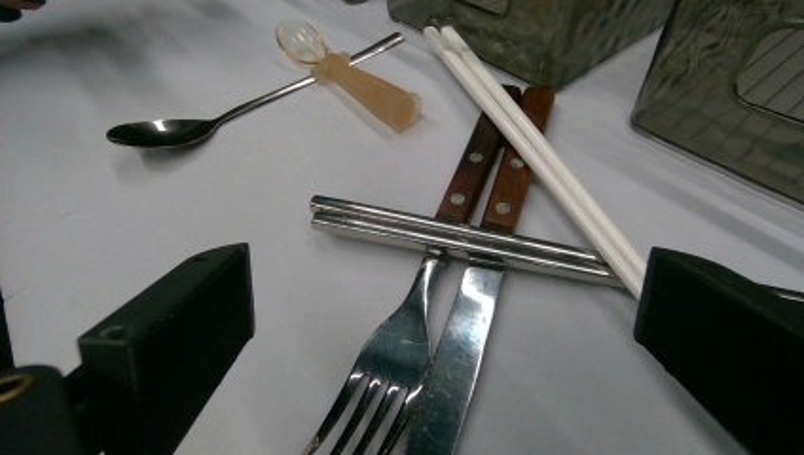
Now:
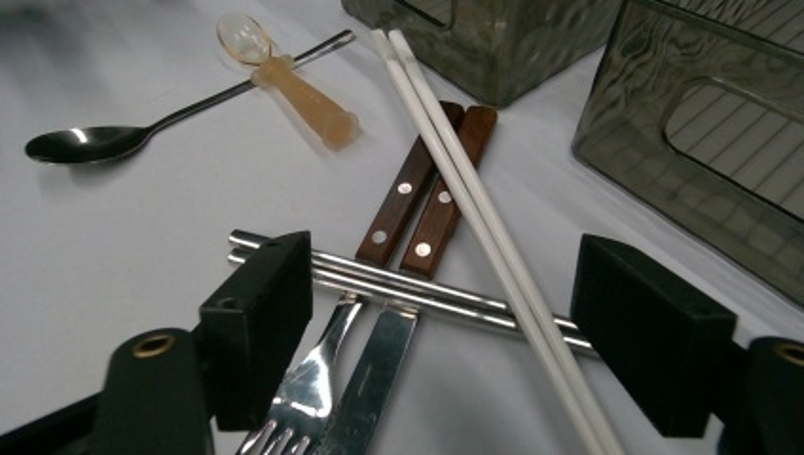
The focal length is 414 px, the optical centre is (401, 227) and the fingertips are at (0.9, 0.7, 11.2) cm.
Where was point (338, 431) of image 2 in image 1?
[437, 378]
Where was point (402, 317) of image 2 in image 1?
[488, 271]
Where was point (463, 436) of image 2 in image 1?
[564, 380]
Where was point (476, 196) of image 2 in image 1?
[547, 161]
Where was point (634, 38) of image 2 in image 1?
[694, 10]
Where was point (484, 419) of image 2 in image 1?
[586, 364]
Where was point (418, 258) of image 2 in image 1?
[498, 216]
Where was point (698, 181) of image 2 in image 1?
[775, 133]
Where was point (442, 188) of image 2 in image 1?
[513, 156]
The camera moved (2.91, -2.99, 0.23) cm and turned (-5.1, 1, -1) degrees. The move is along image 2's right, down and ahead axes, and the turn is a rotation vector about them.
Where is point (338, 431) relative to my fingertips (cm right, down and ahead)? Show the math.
Match in image 1: (437, 378)
Lens distortion: small
Corrected for the turn = (437, 378) rotated by (5.1, -1, 1) degrees = (427, 338)
Disparity in y = 338 - 431 = -93 px
Pixels from centre = 338 - 227 = 111 px
Depth = (focal length * move down - pixels from centre * move ahead) / disparity = (414 * (-2.99) - 111 * 0.23) / (-93) = (-1237.86 - 25.53) / (-93) = -1263.39 / (-93) = 13.6 cm
Right of the camera = (x - centre x) * depth / focal length = (338 - 401) * 13.6 / 414 = -2.1 cm
Down from the camera = (y - centre y) * depth / focal length = (431 - 227) * 13.6 / 414 = 6.7 cm
Offset = (right, down, depth) - fingertips = (-2.1, 6.7, 13.6) - (0.9, 0.7, 11.2) = (-3.0, 6.0, 2.4) cm
Would closing now pinch that exact spot? no
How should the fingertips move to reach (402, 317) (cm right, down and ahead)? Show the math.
Match in image 1: (488, 271)
Lens distortion: small
Corrected for the turn = (488, 271) rotated by (5.1, -1, 1) degrees = (480, 235)
Disparity in y = 235 - 317 = -82 px
Pixels from centre = 235 - 227 = 8 px
Depth = (focal length * move down - pixels from centre * move ahead) / disparity = (414 * (-2.99) - 8 * 0.23) / (-82) = (-1237.86 - 1.84) / (-82) = -1239.7 / (-82) = 15.1 cm
Right of the camera = (x - centre x) * depth / focal length = (402 - 401) * 15.1 / 414 = 0.0 cm
Down from the camera = (y - centre y) * depth / focal length = (317 - 227) * 15.1 / 414 = 3.3 cm
Offset = (right, down, depth) - fingertips = (0.0, 3.3, 15.1) - (0.9, 0.7, 11.2) = (-0.9, 2.6, 3.9) cm
Would closing now pinch that exact spot? no
